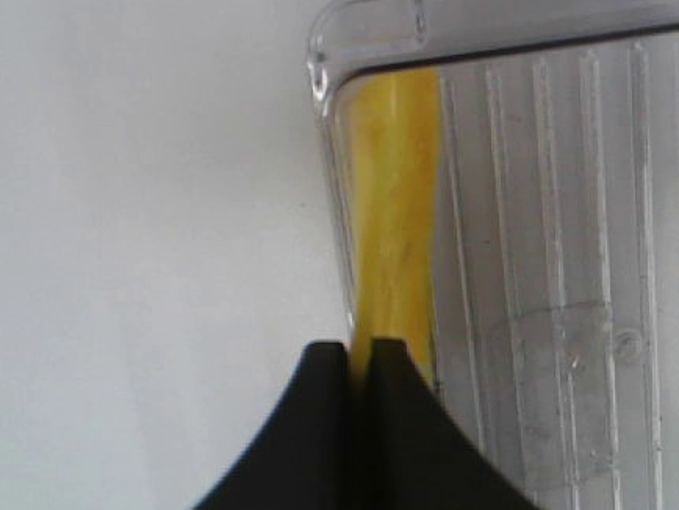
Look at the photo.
Question: At what distance from the camera does the point at (438, 446) appear?
1) 26 mm 2) 48 mm 3) 87 mm 4) 159 mm
Answer: 3

Question: Which one is deeper in the image, the point at (177, 346) or the point at (662, 5)?
1) the point at (177, 346) 2) the point at (662, 5)
Answer: 1

Question: Work out how far the point at (155, 401) is from the camera's viewpoint.
1) 215 mm 2) 116 mm
Answer: 1

Question: what is distance of the point at (149, 351) to the camera
1) 210 mm 2) 447 mm
Answer: 1

Question: Please report the distance between the lens and the point at (623, 404).
1) 57 mm 2) 211 mm 3) 405 mm 4) 110 mm
Answer: 2

